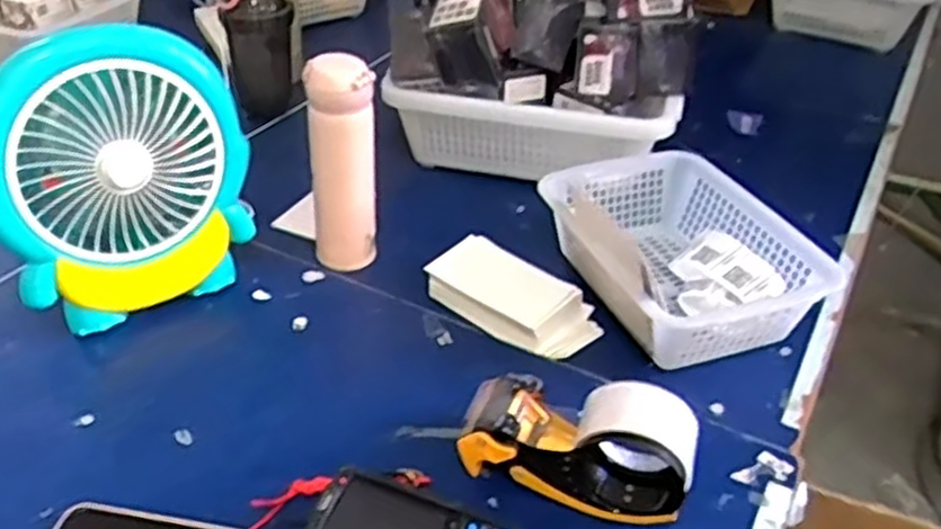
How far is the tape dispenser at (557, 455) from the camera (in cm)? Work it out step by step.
Edges: (466, 412), (694, 469)
Physical size ≈ 17.6 cm
Apparent size = √((694 − 466)² + (469 − 412)²) = 235 px
Focal length ≈ 830 px
Depth = focal length × physical size / apparent size = 830 × 17.6 / 235 = 62.2 cm
